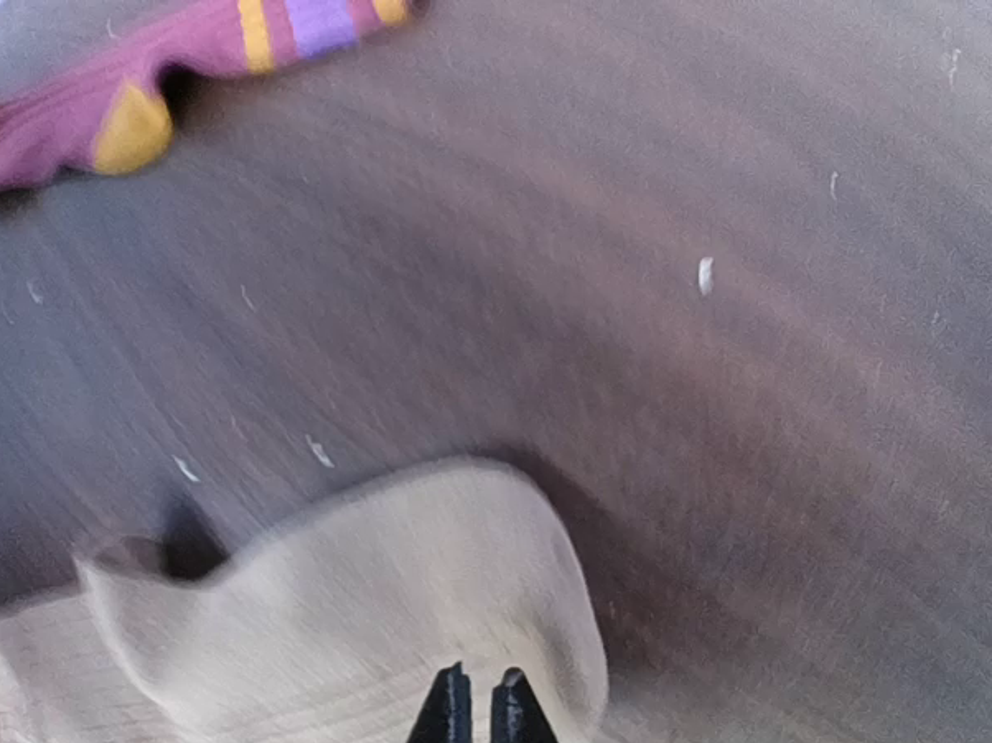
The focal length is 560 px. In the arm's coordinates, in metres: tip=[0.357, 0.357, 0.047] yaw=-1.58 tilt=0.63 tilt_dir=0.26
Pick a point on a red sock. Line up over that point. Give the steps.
Red sock: pixel (152, 74)
Where the gripper would land: (513, 639)
Gap right in the image: about -0.141 m
Gap up in the image: about 0.203 m
Image right, in the arm's axes = (cos(yaw), sin(yaw)) = (cos(-1.58), sin(-1.58)) = (-0.009, -1.000)
Image up, in the arm's axes = (-sin(yaw), cos(yaw)) = (1.000, -0.009)
Move = gap right * image right + gap up * image up = -0.141 * (-0.009, -1.000) + 0.203 * (1.000, -0.009) = (0.204, 0.139) m
Goal = tip + move = (0.357, 0.357) + (0.204, 0.139) = (0.561, 0.496) m
Distance to move = sqrt(0.204^2 + 0.139^2) = 0.247 m
Lined up before the move (within 0.02 m)? 0.247 >= 0.02, so no
